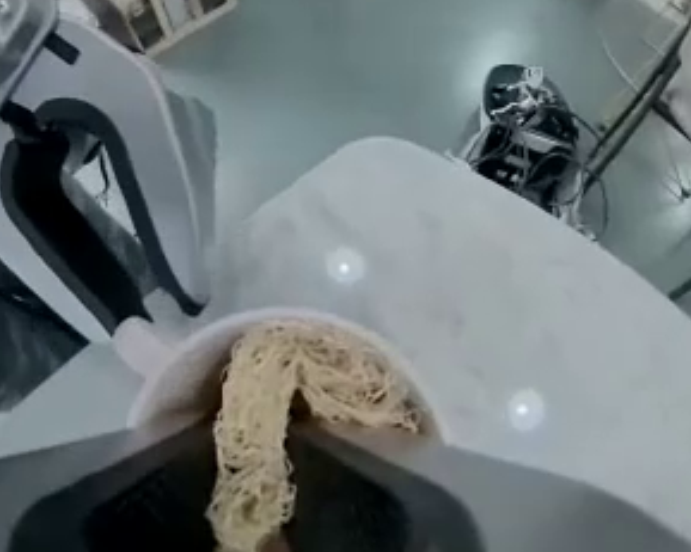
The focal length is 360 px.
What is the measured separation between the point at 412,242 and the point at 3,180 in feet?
0.618

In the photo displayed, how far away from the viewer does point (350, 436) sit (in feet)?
0.309

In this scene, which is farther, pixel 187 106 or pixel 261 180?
pixel 261 180

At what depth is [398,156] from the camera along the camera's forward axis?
21.4 cm

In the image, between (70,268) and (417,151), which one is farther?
(417,151)

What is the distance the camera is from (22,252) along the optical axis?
9.6cm

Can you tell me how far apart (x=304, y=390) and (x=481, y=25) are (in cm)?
175.7

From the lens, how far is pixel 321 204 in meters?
0.201

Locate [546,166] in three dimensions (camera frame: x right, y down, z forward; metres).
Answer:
(0.561, -0.284, 0.942)

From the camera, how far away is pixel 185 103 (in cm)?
10.3

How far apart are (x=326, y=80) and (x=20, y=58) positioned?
1.286m

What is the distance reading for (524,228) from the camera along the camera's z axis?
20.1 cm

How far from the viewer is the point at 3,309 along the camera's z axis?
10.72 inches

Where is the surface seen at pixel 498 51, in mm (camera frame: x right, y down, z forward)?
(652, -867, 1282)

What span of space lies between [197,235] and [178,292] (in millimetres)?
22

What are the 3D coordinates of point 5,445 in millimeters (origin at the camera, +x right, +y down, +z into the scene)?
(-180, 104, 139)

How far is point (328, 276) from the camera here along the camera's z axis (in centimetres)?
18.7

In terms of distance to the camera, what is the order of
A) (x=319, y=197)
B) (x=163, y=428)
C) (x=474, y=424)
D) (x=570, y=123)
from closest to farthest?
(x=163, y=428), (x=474, y=424), (x=319, y=197), (x=570, y=123)

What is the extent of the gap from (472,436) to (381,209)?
0.123 metres

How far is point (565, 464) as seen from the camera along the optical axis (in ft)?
0.526

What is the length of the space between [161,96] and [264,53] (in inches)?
56.02

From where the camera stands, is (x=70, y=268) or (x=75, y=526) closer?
(x=75, y=526)

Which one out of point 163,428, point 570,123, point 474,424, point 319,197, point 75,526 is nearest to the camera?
point 75,526
